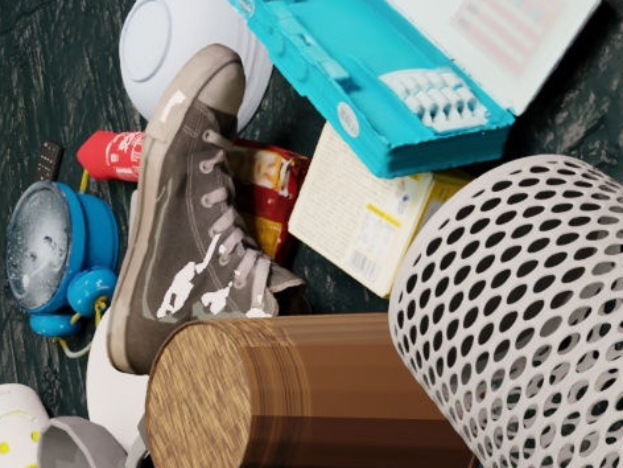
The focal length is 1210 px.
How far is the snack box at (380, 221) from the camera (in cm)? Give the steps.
Endpoints: (322, 127), (469, 181)
Real size ~ 9.8 cm
Size in the image = sqrt((469 - 322)**2 + (181 - 127)**2) = 157 px
Distance from the camera = focal length * real size / size in the image = 1210 * 9.8 / 157 = 75.5 cm
